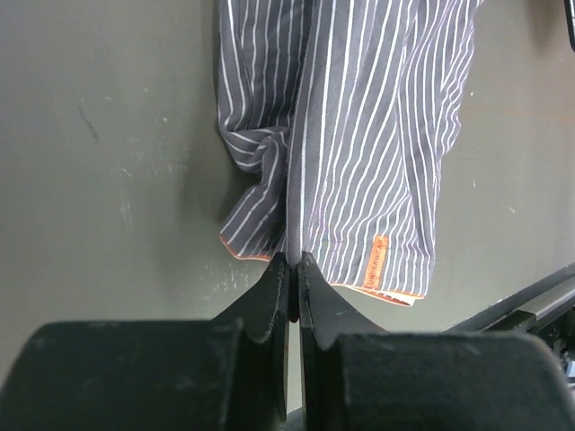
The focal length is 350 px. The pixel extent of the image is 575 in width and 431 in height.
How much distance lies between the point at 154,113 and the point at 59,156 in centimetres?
3.9

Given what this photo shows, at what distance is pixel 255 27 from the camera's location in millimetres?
163

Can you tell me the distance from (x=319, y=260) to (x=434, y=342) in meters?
0.14

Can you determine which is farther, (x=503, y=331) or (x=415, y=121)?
(x=415, y=121)

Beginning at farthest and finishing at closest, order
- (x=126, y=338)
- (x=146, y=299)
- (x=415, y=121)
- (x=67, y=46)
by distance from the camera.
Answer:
(x=415, y=121), (x=146, y=299), (x=67, y=46), (x=126, y=338)

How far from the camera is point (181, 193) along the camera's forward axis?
0.15 metres

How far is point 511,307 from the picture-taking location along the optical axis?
386 millimetres

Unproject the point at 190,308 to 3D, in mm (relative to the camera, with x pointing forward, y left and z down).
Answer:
(165, 48, 43)

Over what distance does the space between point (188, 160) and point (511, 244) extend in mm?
331

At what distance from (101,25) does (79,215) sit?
0.236ft

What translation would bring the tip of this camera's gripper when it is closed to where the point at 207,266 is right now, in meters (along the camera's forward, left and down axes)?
(0.018, 0.041, 0.005)

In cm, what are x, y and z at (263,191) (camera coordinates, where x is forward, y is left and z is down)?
(15.0, 1.2, -1.0)

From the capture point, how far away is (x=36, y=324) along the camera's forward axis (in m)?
0.13

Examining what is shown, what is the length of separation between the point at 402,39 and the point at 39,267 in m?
0.19

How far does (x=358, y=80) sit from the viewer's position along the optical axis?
0.544 feet

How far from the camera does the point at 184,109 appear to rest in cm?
15.1

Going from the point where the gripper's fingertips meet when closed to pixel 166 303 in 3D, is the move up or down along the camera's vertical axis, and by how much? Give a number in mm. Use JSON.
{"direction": "down", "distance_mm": 21}

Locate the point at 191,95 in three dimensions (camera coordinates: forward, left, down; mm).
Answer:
(152, 44, -52)

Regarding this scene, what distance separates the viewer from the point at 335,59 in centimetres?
15.0

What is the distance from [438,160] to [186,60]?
0.540ft

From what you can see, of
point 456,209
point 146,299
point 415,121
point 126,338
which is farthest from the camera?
point 456,209

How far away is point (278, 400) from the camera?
0.209 feet

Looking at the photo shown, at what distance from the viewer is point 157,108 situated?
0.14m

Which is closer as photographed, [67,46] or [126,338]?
[126,338]

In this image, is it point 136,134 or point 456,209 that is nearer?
point 136,134

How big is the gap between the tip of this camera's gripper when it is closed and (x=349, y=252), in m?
0.04

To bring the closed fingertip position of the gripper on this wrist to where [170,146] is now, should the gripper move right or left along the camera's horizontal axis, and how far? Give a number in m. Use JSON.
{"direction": "left", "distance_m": 0.053}
